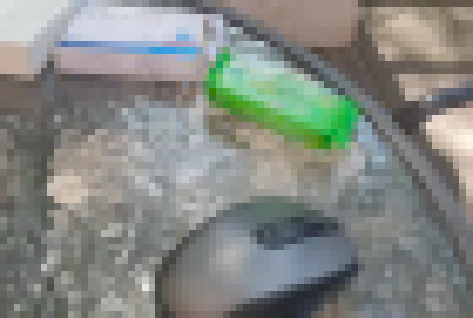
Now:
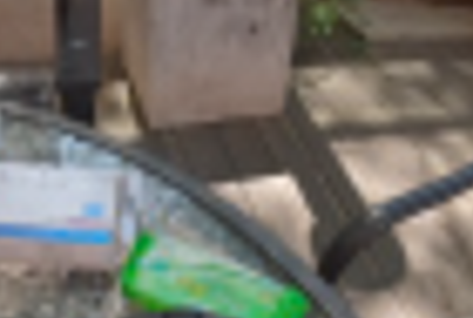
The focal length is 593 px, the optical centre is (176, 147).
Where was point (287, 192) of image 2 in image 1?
hidden
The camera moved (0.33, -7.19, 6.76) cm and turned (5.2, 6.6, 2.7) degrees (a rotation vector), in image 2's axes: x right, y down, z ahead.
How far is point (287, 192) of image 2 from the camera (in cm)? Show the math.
Same point in image 1: hidden, so can't triangulate
Depth by eye ≈ 152.3 cm
